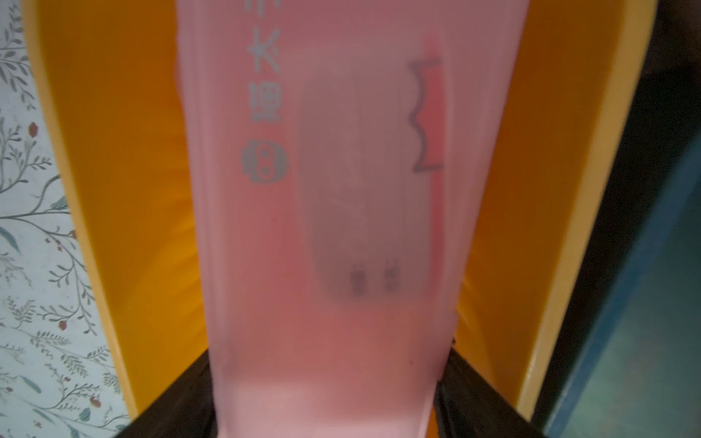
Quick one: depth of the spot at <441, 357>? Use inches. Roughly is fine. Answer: 3 inches.
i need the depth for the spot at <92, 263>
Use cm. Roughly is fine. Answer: 10 centimetres.
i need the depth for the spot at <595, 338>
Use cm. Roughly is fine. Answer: 9 centimetres.
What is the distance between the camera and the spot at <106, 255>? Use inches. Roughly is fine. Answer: 4 inches.
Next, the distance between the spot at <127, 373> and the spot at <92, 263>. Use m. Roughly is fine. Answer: 0.05 metres.
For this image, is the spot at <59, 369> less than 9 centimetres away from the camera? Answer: No.
